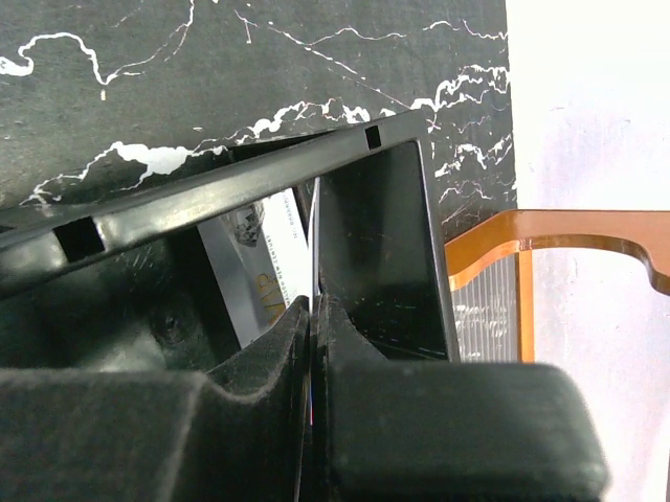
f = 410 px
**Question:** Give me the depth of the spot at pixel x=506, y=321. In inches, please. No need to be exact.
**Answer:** around 16 inches

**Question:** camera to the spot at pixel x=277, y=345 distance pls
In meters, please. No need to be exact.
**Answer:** around 0.09 meters

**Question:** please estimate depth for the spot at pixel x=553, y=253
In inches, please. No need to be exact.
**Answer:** around 17 inches

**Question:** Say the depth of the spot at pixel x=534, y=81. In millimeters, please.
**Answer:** around 396 millimeters

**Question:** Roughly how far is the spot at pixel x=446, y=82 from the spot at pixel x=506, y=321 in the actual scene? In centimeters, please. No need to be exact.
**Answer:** around 24 centimeters

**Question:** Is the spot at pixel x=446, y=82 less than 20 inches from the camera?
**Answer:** yes

